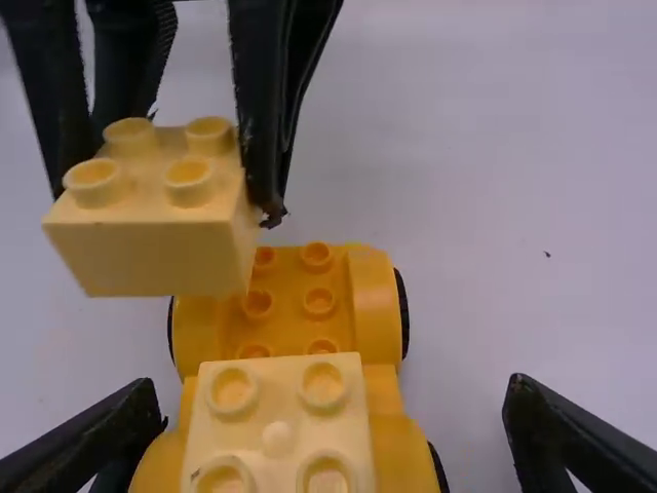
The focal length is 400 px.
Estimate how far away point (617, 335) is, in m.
0.123
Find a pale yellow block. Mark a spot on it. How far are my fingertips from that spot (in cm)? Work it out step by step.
Where the fingertips would meet: pixel (332, 399), depth ≈ 9.5 cm
Pale yellow block: pixel (154, 218), depth ≈ 6.5 cm
Ahead = object depth - fingertip depth = 6.5 - 9.5 = -3.0 cm
Right of the fingertips ≈ -2.9 cm
Down from the fingertips ≈ -4.0 cm
Total distance = √(ahead² + right² + down²) = √((-3.0)² + (-2.9)² + (-4.0)²) = 5.8 cm
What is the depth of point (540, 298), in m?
0.134
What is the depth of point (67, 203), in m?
0.067
